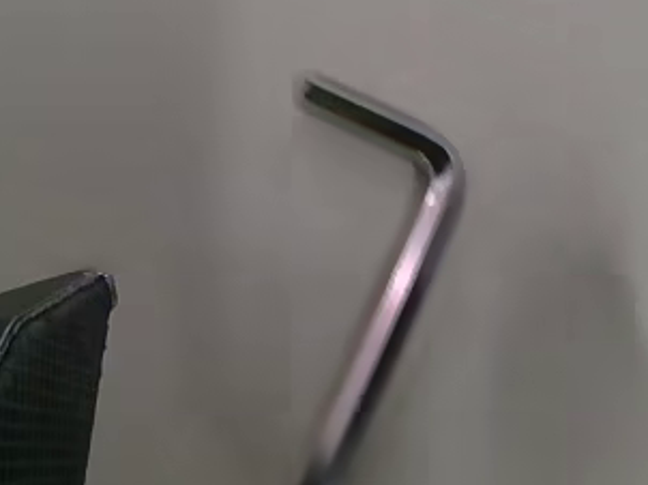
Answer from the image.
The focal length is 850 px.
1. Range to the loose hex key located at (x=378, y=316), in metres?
approx. 0.115 m
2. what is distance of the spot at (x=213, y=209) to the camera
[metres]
approx. 0.117 m
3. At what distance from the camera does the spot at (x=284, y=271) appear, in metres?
approx. 0.115 m
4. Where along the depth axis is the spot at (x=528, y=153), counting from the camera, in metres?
approx. 0.124 m
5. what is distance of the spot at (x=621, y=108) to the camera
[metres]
approx. 0.128 m
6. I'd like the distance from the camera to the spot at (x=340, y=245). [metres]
approx. 0.117 m
